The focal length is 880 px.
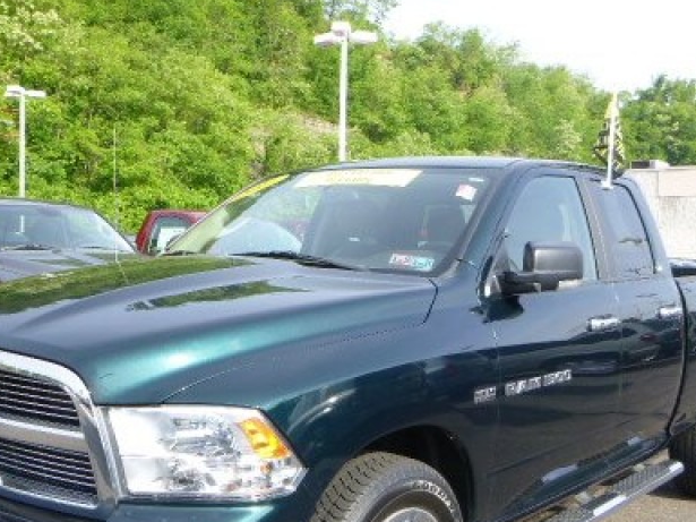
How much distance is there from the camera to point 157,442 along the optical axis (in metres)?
2.22

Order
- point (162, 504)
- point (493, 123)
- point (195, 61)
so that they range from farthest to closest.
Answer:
point (493, 123)
point (195, 61)
point (162, 504)

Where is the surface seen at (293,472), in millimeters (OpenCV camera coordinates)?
(-146, 569, 2333)

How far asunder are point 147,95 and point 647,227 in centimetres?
3196

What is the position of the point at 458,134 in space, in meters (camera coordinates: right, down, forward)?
(8.45, -9.65, 68.51)

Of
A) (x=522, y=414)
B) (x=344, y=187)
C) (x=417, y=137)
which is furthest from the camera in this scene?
(x=417, y=137)

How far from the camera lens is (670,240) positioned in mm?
44500

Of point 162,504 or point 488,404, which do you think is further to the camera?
point 488,404

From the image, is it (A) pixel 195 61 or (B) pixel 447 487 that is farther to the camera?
(A) pixel 195 61

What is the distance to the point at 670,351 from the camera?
4487mm

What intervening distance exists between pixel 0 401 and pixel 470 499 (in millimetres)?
1612

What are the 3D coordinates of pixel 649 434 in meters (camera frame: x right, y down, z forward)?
(1.51, 0.87, 4.45)

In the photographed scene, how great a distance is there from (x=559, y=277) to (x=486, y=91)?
260ft

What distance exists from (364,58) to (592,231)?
6151 centimetres

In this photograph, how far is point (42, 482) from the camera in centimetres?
238

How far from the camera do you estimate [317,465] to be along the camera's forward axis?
2.39m

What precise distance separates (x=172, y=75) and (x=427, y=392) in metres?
34.2

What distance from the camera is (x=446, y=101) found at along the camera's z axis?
68.1 metres

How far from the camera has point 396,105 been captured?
207 ft

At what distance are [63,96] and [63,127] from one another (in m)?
3.41

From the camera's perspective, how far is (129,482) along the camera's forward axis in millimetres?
2223

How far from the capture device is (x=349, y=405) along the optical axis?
249 cm
